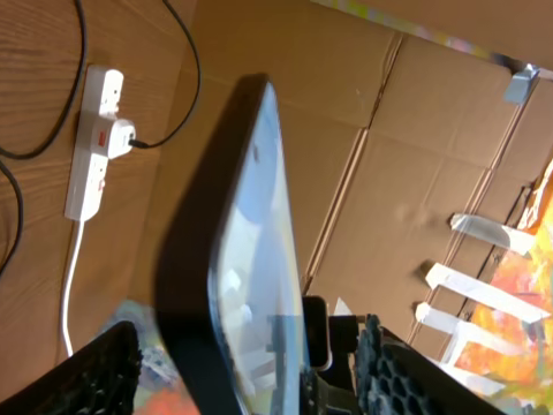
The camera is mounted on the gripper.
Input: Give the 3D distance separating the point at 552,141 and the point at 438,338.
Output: 54.8 cm.
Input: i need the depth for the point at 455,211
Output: 91.6 cm.
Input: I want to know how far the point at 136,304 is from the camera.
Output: 98.5 cm.
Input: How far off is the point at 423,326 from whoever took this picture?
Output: 99.8 cm.
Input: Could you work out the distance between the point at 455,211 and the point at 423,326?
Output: 31.6 cm.
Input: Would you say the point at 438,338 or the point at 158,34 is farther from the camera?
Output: The point at 438,338.
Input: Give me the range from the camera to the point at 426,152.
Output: 88.2 cm.
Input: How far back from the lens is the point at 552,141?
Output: 86.7 cm.
